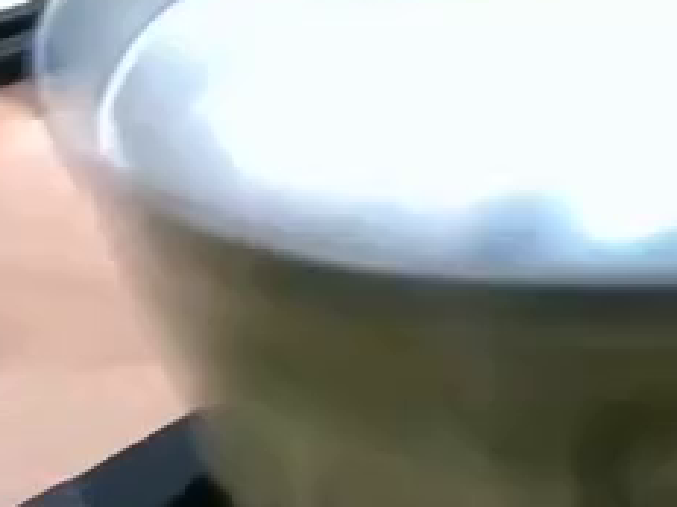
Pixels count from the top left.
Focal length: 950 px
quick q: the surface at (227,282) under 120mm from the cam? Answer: Yes
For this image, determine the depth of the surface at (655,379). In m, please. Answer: Approx. 0.049m
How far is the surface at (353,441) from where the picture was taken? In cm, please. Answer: Approx. 5.7cm
